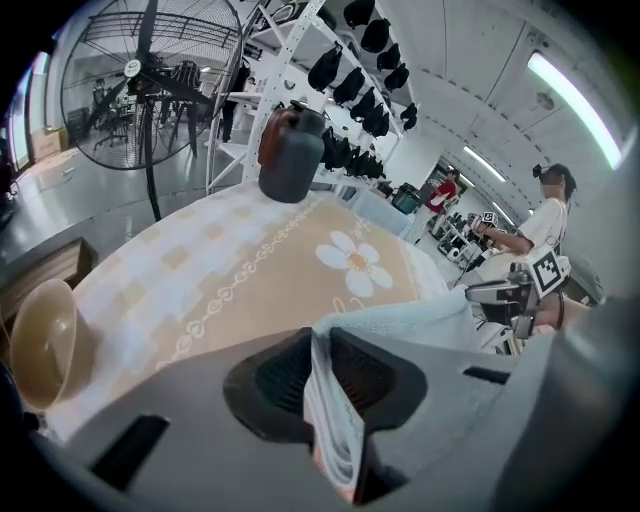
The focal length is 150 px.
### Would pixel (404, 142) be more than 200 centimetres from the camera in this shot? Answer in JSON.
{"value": true}

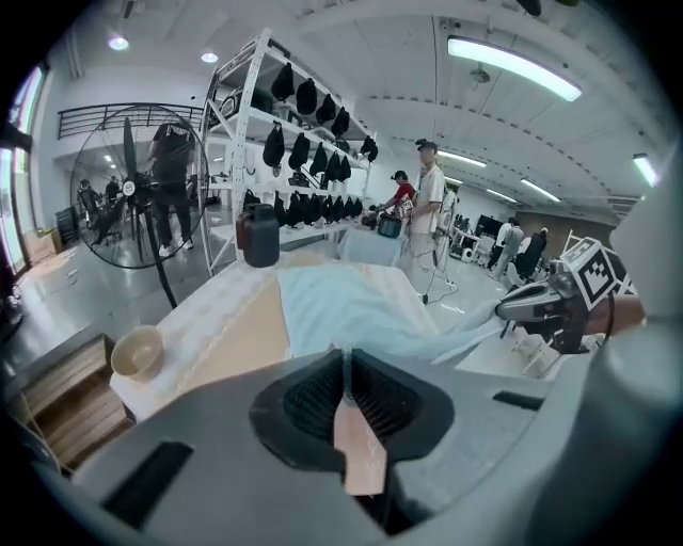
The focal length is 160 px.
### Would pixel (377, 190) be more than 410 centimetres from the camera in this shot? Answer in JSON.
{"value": true}

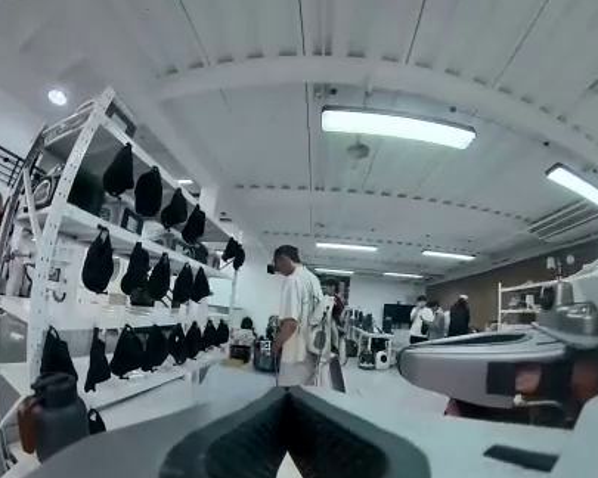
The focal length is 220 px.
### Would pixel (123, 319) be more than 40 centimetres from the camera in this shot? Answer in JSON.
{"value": true}

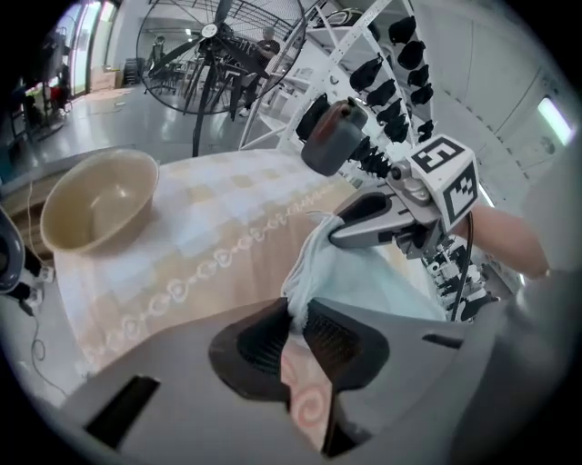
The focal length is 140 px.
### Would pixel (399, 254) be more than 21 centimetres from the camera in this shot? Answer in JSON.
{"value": true}

